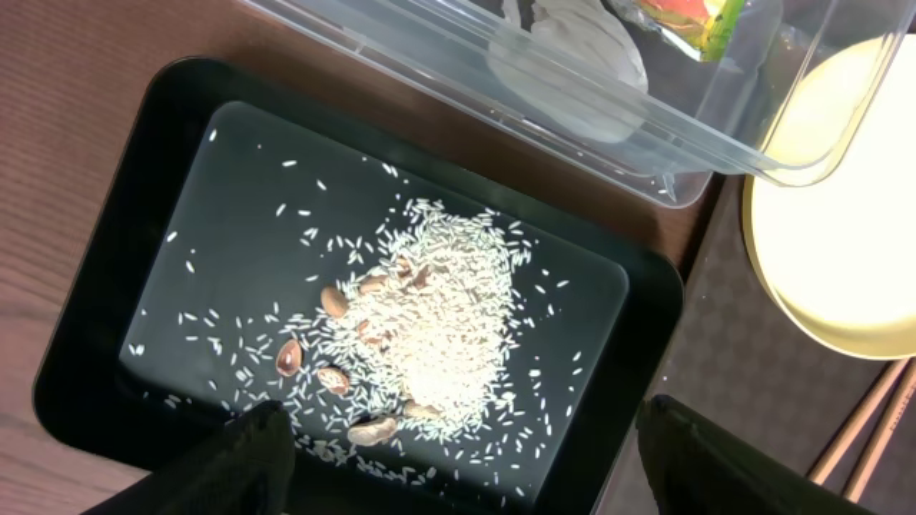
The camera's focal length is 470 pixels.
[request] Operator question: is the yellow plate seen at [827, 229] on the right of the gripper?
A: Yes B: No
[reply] A: Yes
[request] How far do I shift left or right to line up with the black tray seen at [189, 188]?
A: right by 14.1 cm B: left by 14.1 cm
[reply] B: left by 14.1 cm
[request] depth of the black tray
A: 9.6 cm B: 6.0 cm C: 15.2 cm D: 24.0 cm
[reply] D: 24.0 cm
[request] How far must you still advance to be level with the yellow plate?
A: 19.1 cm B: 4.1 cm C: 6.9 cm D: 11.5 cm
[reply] A: 19.1 cm
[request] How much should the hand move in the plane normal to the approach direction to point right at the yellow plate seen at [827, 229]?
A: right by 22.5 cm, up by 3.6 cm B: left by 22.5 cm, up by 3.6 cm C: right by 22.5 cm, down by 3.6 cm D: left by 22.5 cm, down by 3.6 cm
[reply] C: right by 22.5 cm, down by 3.6 cm
